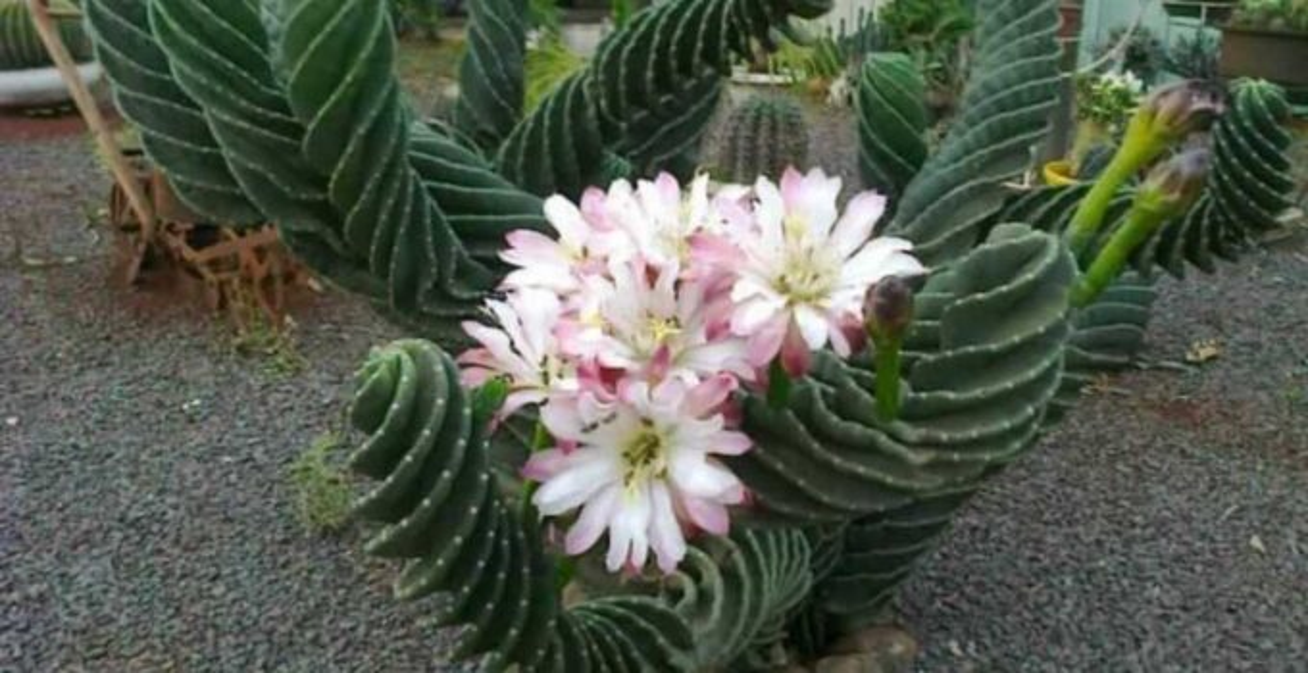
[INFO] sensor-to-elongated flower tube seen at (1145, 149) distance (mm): 912
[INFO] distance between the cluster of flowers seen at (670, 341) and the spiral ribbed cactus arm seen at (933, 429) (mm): 141
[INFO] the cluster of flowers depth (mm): 864
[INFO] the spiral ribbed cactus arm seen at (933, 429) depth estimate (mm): 949
